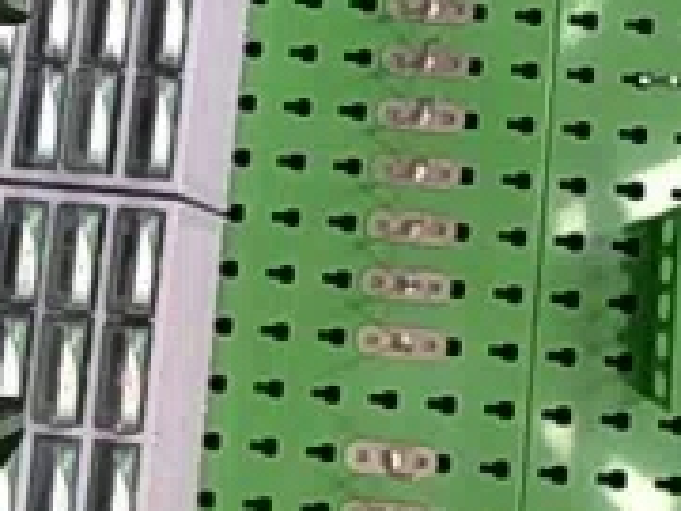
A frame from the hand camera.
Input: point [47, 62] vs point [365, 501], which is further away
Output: Probably point [365, 501].
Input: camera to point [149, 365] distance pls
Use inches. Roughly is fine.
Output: Its depth is about 22 inches.
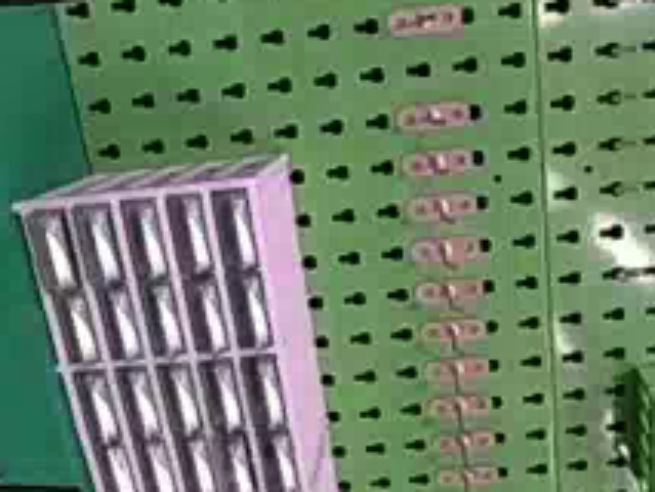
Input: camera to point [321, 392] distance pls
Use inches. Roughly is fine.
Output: Its depth is about 31 inches.
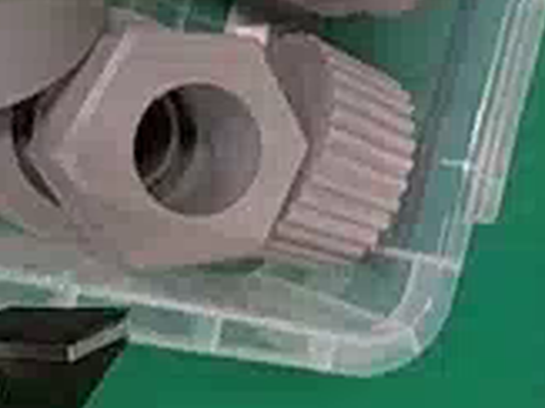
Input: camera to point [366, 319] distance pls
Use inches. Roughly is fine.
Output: Its depth is about 12 inches.
